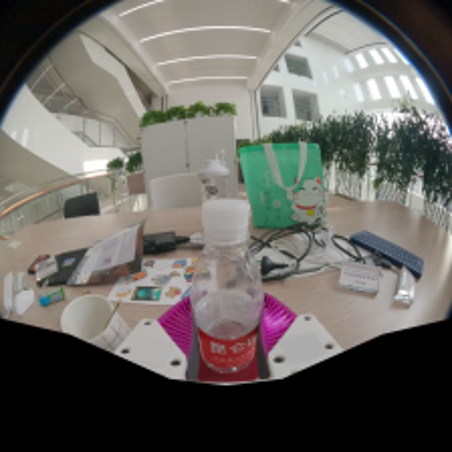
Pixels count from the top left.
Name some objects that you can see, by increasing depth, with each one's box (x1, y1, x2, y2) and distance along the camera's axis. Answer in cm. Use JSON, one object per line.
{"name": "white card", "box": [339, 262, 379, 293], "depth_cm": 24.4}
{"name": "sticker sheet", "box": [109, 258, 198, 305], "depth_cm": 30.6}
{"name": "black power adapter", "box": [143, 232, 190, 254], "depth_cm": 41.5}
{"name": "white bottle", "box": [198, 149, 230, 202], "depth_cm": 43.9}
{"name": "green tote bag", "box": [240, 141, 327, 228], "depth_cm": 46.6}
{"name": "green plant", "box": [139, 111, 167, 129], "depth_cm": 233.2}
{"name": "green plant", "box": [165, 105, 188, 119], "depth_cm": 239.1}
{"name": "green plant", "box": [186, 101, 212, 119], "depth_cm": 239.7}
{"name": "green plant", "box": [214, 103, 238, 115], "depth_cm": 241.0}
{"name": "green plant", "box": [107, 157, 123, 172], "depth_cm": 252.7}
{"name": "green plant", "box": [125, 151, 143, 174], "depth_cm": 262.6}

